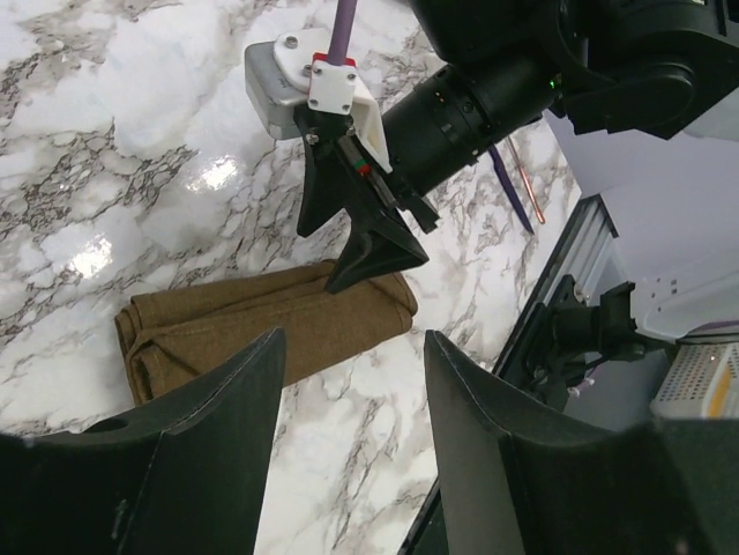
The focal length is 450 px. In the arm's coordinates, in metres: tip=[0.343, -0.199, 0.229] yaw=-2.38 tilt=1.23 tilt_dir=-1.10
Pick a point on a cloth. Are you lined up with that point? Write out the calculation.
Cloth: at (178, 332)
Going straight down, the gripper lands at: (180, 367)
Offset right in the image ≈ -0.005 m
Offset up in the image ≈ 0.022 m
Image right, in the arm's axes = (cos(yaw), sin(yaw)) = (cos(-2.38), sin(-2.38)) = (-0.724, -0.690)
Image up, in the arm's axes = (-sin(yaw), cos(yaw)) = (0.690, -0.724)
Move = offset right × image right + offset up × image up = -0.005 × (-0.724, -0.690) + 0.022 × (0.690, -0.724) = (0.019, -0.012) m
New position = tip + move = (0.343, -0.199) + (0.019, -0.012) = (0.362, -0.211) m
Length of the move = √(0.019² + (-0.012)²) = 0.022 m
Lined up (within 0.02 m)? 0.022 ≥ 0.02, so no
